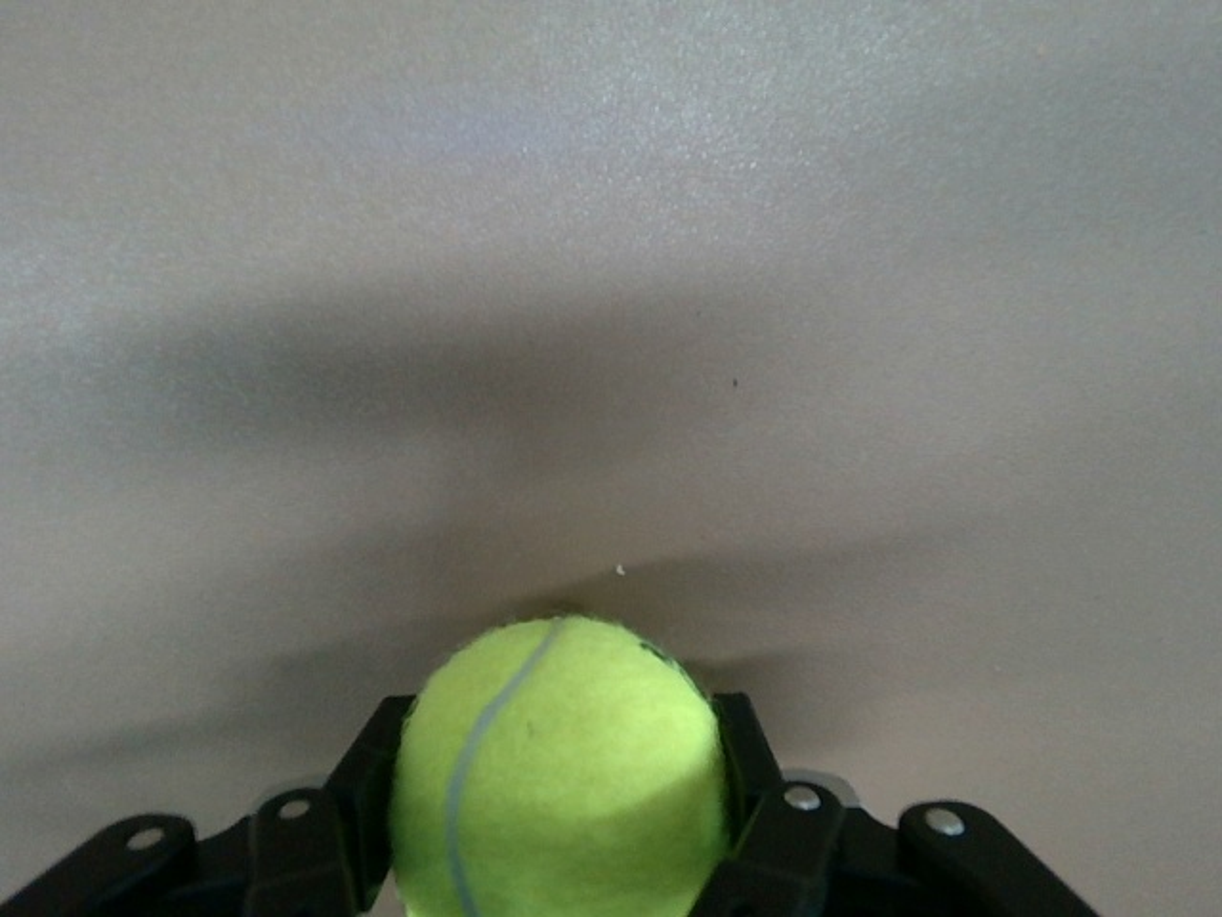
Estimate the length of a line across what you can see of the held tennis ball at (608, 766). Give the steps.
True size ≈ 5.7 cm
Edges: (398, 766), (724, 766)
Apparent size = 724 − 398 = 326 px
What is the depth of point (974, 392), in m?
0.149
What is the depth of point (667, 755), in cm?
12.2
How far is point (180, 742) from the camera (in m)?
0.169
